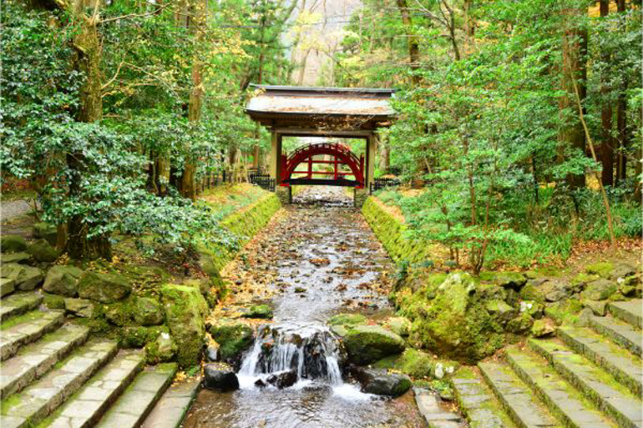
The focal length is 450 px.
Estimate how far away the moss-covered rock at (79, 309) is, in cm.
585.2
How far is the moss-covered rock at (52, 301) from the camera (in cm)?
578.3
